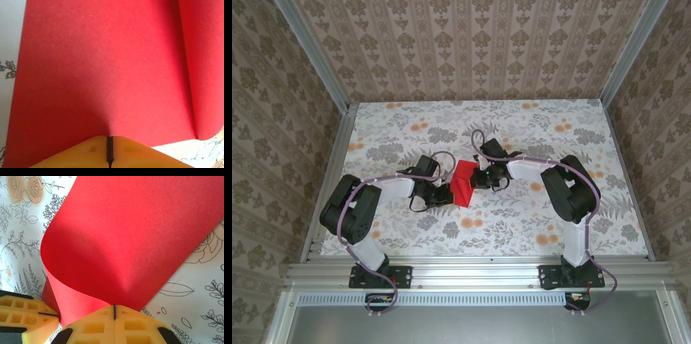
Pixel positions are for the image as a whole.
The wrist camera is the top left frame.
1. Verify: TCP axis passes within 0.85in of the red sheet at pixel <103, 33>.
no
